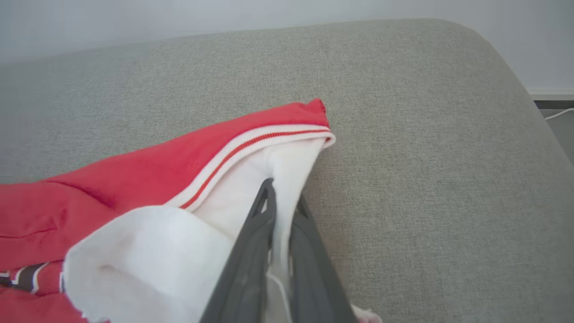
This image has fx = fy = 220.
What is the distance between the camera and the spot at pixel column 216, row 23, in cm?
40.6 cm, roughly.
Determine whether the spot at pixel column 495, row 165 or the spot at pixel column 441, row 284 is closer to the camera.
Closer: the spot at pixel column 441, row 284
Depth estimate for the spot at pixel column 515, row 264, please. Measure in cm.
I'd say 13.3 cm.
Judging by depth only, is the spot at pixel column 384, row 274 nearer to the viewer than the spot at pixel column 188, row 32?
Yes
